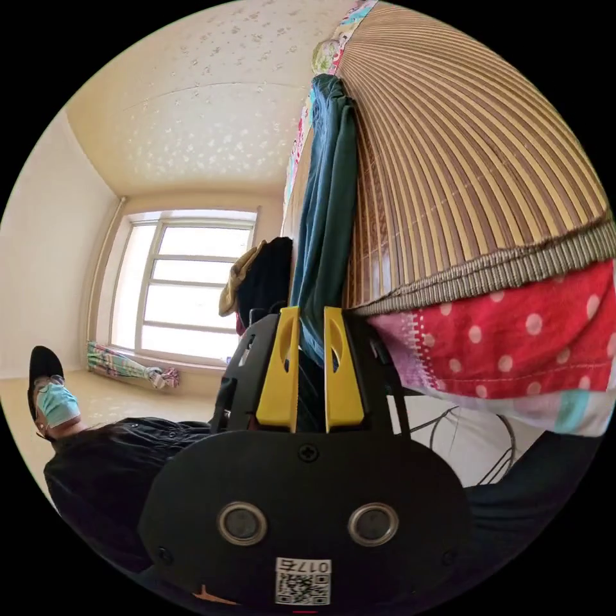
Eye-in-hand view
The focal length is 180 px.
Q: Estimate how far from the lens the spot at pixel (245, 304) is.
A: 0.80 m
